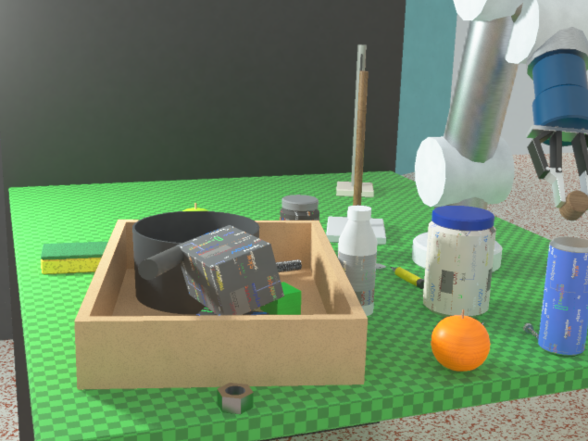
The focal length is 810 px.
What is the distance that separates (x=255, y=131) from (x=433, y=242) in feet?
2.92

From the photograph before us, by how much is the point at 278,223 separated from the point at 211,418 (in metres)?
0.47

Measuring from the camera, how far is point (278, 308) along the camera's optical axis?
1029 millimetres

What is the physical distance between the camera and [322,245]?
110.3cm

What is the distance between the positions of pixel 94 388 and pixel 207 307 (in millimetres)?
172

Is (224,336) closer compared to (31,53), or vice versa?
(224,336)

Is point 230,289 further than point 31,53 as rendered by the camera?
No

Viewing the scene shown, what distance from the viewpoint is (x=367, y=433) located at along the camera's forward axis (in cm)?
214.5

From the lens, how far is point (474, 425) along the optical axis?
2.20 meters

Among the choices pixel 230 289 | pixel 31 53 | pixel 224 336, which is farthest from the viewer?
pixel 31 53

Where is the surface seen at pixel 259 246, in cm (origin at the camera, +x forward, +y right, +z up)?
(91.6, -3.9, -3.0)

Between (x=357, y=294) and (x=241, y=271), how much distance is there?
0.668 feet

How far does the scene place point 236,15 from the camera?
1.79 m

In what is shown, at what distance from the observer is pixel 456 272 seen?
1042 mm

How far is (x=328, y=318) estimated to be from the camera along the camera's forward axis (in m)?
0.85

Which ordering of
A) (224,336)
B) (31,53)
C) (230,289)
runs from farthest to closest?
(31,53) > (230,289) > (224,336)

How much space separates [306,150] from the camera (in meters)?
1.93

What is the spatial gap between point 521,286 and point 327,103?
850 mm

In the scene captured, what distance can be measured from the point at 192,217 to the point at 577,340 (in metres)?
0.55

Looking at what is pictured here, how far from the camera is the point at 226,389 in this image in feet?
2.67

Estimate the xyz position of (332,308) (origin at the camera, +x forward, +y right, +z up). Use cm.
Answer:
(100.5, 4.8, -10.8)

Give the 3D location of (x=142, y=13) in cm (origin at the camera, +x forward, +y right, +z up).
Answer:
(171.8, -32.1, 43.8)
